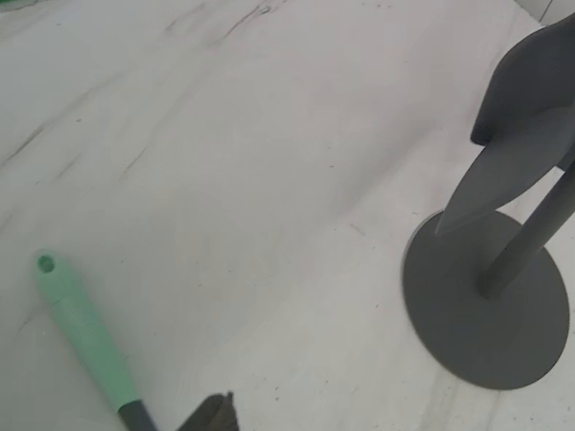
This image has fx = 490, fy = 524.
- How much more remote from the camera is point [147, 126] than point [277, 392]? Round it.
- ~8 centimetres.
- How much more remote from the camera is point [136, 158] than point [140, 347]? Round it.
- ~6 centimetres.
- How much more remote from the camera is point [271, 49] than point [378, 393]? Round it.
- ~12 centimetres.
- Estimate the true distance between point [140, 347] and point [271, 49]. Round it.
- ~25 centimetres.
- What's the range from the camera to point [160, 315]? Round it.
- ~34 centimetres.
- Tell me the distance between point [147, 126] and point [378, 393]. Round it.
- ~25 centimetres.
